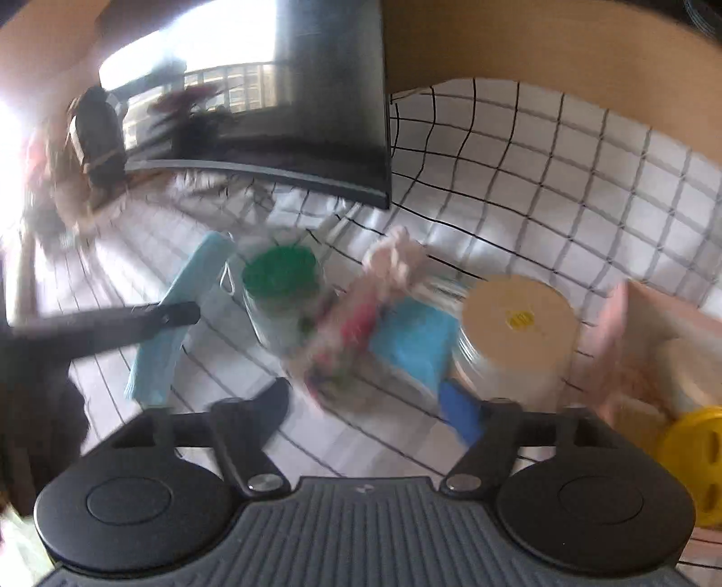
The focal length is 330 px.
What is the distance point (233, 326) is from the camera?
0.325m

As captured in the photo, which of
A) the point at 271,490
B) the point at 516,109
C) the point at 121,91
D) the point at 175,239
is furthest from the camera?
the point at 121,91

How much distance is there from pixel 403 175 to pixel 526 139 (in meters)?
0.145

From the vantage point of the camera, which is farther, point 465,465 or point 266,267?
point 266,267

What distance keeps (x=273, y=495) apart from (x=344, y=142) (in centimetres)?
27.7

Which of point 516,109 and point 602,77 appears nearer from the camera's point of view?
point 602,77

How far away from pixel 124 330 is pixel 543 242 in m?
0.347

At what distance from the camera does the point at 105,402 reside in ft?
0.912

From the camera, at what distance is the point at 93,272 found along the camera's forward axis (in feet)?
1.494

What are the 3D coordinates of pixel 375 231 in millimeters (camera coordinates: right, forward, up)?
(9, 358, 79)

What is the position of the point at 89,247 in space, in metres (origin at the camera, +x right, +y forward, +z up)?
(-0.563, 0.509, 0.118)

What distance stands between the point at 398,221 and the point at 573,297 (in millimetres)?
198

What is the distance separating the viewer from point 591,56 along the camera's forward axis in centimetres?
19.1

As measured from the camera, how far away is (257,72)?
26.8 cm

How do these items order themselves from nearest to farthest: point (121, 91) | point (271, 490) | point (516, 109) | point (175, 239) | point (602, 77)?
point (271, 490) → point (602, 77) → point (516, 109) → point (175, 239) → point (121, 91)

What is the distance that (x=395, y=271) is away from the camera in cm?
28.8

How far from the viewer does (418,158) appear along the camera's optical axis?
358 millimetres

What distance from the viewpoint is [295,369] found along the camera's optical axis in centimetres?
22.5

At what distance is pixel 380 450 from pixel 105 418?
28.9cm

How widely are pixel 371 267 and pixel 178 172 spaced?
50.9 centimetres

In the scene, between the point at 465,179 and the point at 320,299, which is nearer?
the point at 320,299

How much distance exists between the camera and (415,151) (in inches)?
14.13

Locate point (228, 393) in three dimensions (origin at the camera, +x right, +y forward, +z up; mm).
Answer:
(-123, 277, -77)
